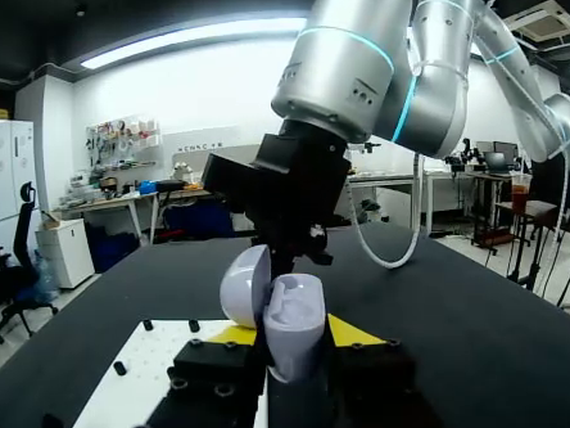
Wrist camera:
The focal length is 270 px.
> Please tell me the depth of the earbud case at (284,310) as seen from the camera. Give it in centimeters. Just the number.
10.5
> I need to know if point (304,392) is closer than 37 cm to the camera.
Yes.
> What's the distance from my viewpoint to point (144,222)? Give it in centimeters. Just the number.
285.9
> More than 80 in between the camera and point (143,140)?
Yes.
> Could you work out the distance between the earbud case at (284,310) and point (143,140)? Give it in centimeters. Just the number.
338.6
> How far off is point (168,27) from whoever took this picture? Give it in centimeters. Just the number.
223.8
